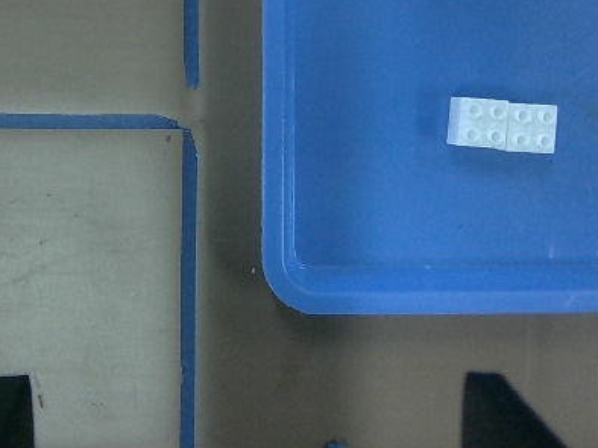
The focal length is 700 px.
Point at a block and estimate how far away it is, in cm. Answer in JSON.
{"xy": [477, 119], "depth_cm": 46.1}
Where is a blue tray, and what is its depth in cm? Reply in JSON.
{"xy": [407, 5], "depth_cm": 47.8}
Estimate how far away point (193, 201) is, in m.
0.48
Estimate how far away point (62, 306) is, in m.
0.49
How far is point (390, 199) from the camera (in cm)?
48.4
